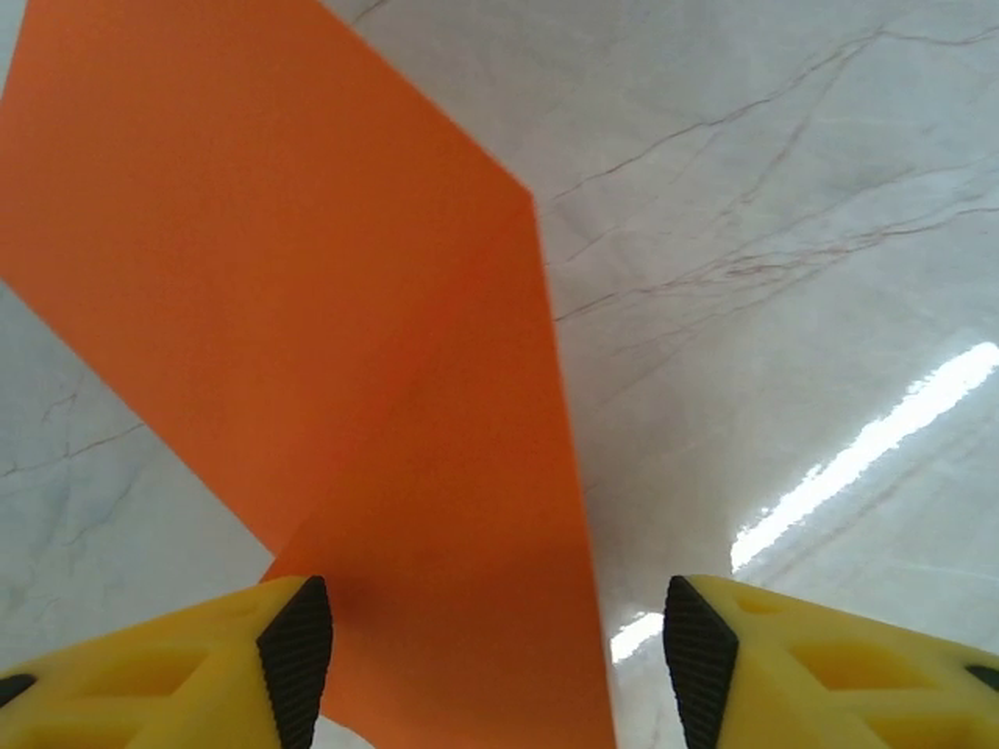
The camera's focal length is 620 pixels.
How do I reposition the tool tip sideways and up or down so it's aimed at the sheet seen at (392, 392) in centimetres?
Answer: 2.1 to the left; 1.3 up
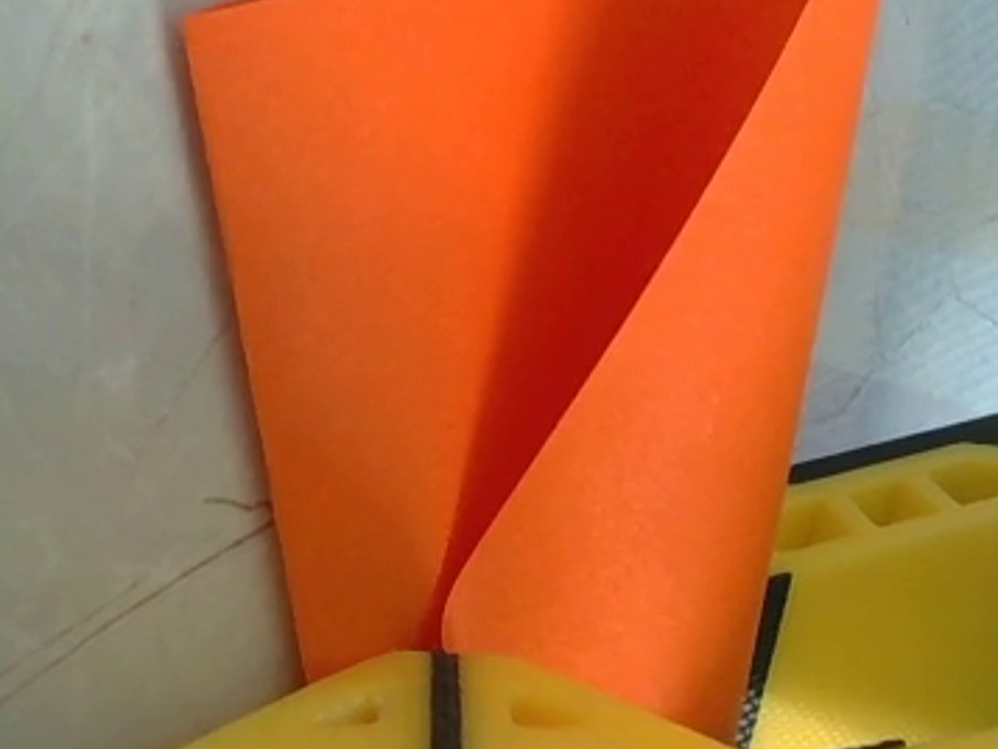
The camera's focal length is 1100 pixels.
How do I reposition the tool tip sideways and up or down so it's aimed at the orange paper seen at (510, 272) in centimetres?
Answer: 0.5 to the right; 3.6 up
